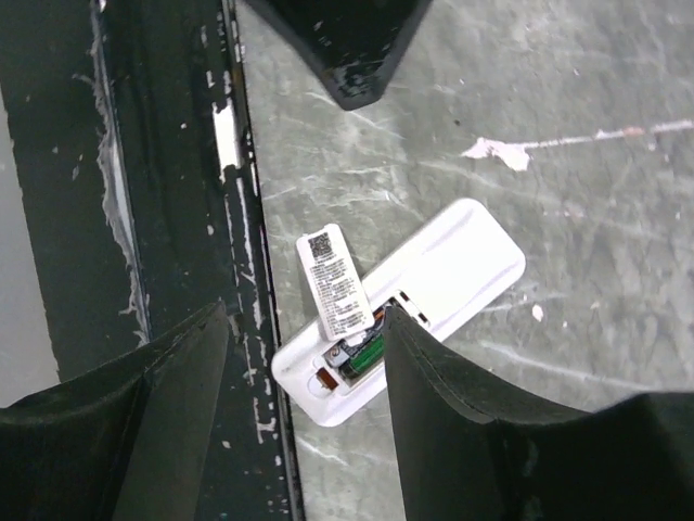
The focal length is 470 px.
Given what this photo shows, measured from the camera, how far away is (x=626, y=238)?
0.24 metres

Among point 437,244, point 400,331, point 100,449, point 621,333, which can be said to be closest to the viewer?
point 100,449

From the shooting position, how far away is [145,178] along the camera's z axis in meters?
0.24

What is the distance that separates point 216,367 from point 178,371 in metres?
0.04

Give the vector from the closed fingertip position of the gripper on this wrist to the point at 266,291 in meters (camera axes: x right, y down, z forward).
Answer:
(-0.029, -0.002, 0.097)

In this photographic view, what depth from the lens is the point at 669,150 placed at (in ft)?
0.77

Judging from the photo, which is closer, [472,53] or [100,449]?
[100,449]

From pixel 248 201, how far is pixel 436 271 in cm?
10.0

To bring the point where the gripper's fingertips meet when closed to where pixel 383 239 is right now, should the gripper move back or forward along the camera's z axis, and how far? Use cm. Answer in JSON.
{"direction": "forward", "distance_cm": 9.3}

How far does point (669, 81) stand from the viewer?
0.759 feet

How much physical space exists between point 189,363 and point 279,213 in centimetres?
14.5

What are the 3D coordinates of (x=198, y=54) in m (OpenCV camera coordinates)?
(-0.074, -0.103, 0.230)

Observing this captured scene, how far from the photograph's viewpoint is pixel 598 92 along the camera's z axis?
23.2cm

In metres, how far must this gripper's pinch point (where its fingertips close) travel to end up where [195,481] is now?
0.06

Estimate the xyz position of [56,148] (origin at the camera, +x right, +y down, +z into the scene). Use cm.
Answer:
(-14.9, -5.7, 23.1)

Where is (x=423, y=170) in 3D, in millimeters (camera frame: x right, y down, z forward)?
(38, -45, 237)

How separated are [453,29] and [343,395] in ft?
0.61

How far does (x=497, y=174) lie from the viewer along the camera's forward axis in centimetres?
23.7

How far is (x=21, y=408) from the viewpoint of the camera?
68 millimetres

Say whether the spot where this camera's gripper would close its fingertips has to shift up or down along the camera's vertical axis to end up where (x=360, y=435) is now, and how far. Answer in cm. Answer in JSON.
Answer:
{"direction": "down", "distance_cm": 7.7}

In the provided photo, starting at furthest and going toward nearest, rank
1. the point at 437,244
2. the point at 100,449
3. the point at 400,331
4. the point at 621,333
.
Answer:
the point at 621,333
the point at 437,244
the point at 400,331
the point at 100,449

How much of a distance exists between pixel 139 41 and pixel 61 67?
0.04 m

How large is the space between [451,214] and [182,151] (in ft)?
0.45

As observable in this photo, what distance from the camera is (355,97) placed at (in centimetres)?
12.8

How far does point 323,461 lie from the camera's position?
25.8 cm

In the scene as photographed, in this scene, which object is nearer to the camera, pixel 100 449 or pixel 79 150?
pixel 100 449

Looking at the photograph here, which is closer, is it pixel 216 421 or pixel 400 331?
pixel 400 331
